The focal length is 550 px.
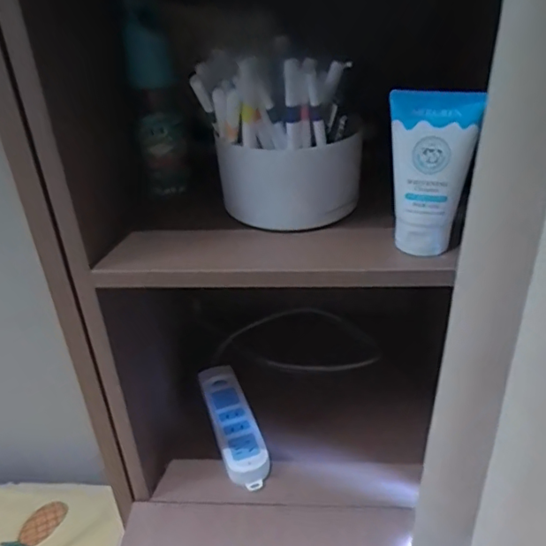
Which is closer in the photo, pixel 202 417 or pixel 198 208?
pixel 198 208

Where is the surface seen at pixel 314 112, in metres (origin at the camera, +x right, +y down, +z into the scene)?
(0.036, -0.140, 0.475)

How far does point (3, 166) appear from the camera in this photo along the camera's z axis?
617mm

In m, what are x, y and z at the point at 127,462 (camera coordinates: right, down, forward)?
(-0.170, 0.221, 0.637)

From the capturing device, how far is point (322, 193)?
1.692ft

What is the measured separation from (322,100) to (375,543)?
1.531 feet

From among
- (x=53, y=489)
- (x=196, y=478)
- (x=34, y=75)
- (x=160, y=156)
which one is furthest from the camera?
(x=53, y=489)

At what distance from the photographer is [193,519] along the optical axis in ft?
2.02

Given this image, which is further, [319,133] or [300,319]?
[300,319]

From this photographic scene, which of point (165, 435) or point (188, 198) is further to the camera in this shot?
point (165, 435)

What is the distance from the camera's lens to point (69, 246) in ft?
1.67

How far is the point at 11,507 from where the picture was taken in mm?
1069

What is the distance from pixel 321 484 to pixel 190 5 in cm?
56.3

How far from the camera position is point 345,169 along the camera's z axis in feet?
1.68

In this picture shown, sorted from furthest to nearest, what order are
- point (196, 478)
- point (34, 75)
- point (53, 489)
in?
point (53, 489), point (196, 478), point (34, 75)

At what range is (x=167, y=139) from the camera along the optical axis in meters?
0.59

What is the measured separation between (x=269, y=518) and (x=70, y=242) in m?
0.38

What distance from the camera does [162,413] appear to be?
0.73 m

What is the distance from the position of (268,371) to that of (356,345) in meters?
0.23

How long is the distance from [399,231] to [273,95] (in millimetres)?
163

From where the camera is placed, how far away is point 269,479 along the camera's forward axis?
667 millimetres

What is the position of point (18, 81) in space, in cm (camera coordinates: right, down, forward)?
(-21.0, -15.8, 45.0)

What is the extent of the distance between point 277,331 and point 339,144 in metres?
0.48
